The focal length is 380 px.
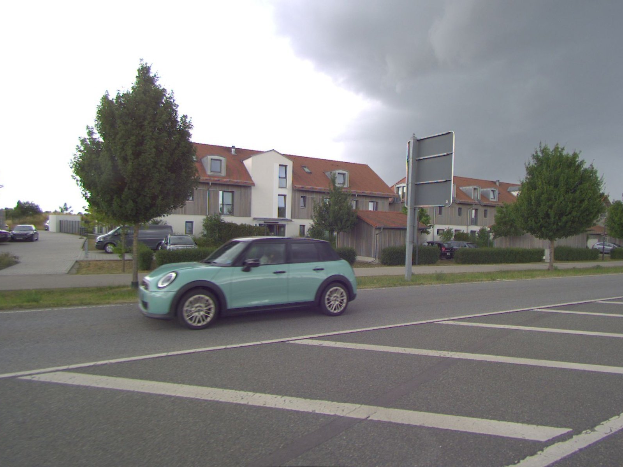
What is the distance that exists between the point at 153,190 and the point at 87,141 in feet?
7.35

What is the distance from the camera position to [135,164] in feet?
35.7

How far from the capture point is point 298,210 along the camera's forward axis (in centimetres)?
3946

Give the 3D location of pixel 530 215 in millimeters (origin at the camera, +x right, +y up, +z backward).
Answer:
(13272, 1062, -23398)

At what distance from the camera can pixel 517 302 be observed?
348 inches

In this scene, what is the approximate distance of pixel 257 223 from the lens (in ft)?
113

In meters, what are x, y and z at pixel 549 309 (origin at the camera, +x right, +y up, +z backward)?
(5.04, -1.55, -8.14)

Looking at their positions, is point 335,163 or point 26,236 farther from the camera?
point 335,163

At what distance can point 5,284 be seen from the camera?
41.2ft

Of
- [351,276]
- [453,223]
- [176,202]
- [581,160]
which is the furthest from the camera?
[453,223]

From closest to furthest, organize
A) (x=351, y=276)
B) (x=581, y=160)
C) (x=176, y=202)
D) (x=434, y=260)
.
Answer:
(x=351, y=276)
(x=176, y=202)
(x=581, y=160)
(x=434, y=260)

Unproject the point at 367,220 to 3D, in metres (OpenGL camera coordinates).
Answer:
(3.85, 0.86, -26.30)

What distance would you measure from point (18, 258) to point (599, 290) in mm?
26220

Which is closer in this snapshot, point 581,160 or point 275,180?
point 581,160

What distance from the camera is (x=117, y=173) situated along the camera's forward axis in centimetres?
1171

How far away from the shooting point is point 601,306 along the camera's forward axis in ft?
28.4

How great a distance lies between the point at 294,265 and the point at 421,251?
21142mm

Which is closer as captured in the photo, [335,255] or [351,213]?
[335,255]

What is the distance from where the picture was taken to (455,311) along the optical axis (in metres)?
7.60

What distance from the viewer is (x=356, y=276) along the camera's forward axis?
25.0 feet

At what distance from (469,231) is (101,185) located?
50.5 m

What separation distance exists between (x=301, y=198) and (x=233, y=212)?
7.65 m

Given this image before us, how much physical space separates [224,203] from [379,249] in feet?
53.4
